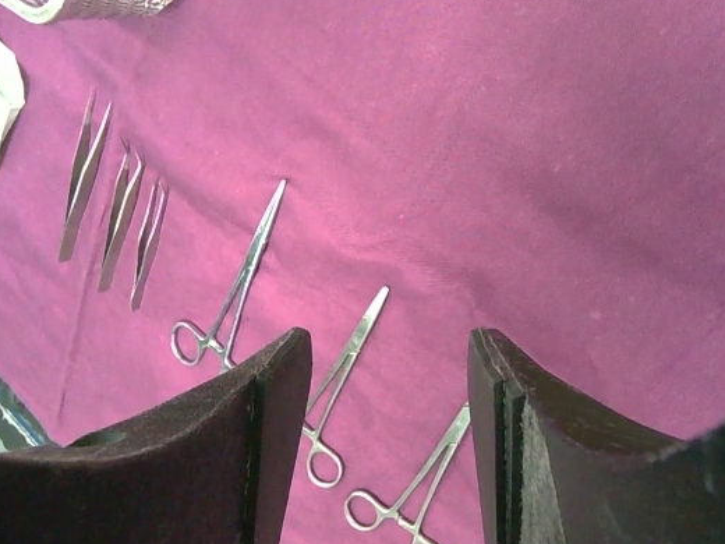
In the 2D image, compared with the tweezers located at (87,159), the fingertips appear lower.
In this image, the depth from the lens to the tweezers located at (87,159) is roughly 13.8 in.
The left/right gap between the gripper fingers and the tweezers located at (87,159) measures 8.0 in left.
